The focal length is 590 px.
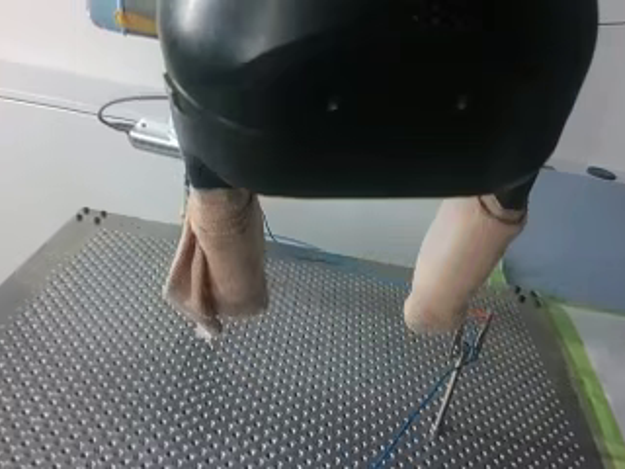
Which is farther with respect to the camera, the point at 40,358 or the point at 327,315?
the point at 327,315

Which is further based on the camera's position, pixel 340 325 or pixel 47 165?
pixel 47 165

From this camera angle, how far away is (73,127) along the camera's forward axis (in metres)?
1.394

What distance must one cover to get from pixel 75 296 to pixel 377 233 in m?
0.825

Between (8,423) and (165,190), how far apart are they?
2.943 ft

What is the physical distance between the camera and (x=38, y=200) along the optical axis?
1.460 metres

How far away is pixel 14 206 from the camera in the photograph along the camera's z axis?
4.815ft

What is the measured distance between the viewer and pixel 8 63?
156.2 cm

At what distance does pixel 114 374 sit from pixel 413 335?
41.7 centimetres

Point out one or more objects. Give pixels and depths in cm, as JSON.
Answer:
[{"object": "thin post", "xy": [446, 401], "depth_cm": 67.8}]

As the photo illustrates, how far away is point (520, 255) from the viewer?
117.3 cm

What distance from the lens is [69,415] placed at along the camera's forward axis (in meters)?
0.623

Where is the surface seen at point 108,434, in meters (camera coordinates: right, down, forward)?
(-0.211, 0.207, 0.609)

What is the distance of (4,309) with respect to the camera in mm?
755

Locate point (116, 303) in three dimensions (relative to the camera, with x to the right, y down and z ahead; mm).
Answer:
(-268, 95, 807)

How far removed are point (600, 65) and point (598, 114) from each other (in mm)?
127

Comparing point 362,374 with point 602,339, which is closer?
point 362,374

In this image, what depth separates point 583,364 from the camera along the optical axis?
2.867ft
